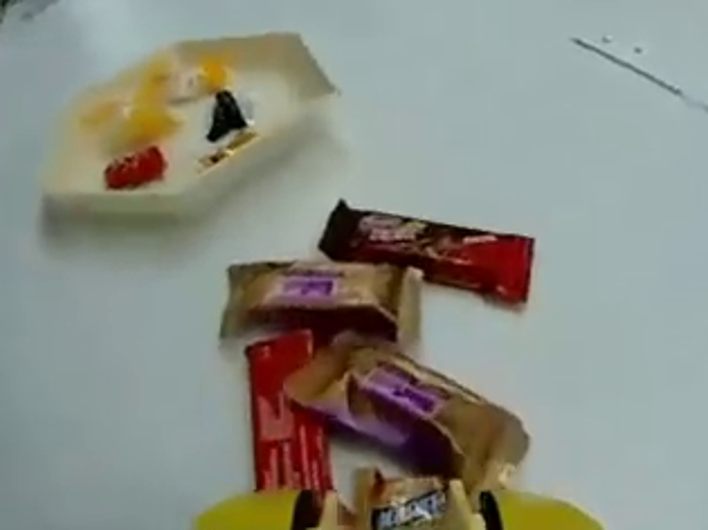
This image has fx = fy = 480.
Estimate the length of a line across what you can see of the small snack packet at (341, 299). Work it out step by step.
True size ≈ 8.2 cm
Endpoints: (231, 297), (419, 302)
Apparent size = √((419 − 231)² + (302 − 297)²) = 188 px
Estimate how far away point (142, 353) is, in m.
0.19
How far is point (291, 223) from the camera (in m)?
0.24
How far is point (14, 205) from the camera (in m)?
0.27
